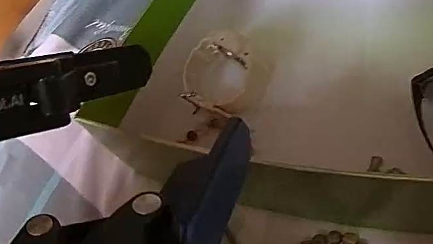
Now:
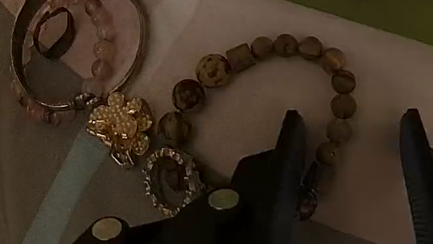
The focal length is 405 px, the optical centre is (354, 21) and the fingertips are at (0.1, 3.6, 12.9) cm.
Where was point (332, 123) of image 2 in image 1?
out of view
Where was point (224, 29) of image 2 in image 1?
[283, 240]
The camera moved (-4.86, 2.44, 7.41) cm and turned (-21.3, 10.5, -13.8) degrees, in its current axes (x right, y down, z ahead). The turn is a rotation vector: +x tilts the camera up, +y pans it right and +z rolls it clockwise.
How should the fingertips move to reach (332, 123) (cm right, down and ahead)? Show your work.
In image 1: out of view, so can't triangulate
Depth by eye ≈ 12.3 cm
Right of the camera = (x - centre x) * depth / focal length = (332 - 354) * 12.3 / 405 = -0.7 cm
Down from the camera = (y - centre y) * depth / focal length = (123 - 21) * 12.3 / 405 = 3.1 cm
Offset = (right, down, depth) - fingertips = (-0.7, 3.1, 12.3) - (0.1, 3.6, 12.9) = (-0.8, -0.5, -0.6) cm
Between the fingers? yes
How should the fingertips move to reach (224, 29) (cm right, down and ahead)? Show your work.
In image 1: (283, 240)
Lens distortion: too large to triangulate
Depth by eye ≈ 13.8 cm
Right of the camera ≈ -4.6 cm
Down from the camera ≈ 0.3 cm
Offset = (right, down, depth) - fingertips = (-4.6, 0.3, 13.8) - (0.1, 3.6, 12.9) = (-4.7, -3.3, 0.9) cm
Between the fingers? no
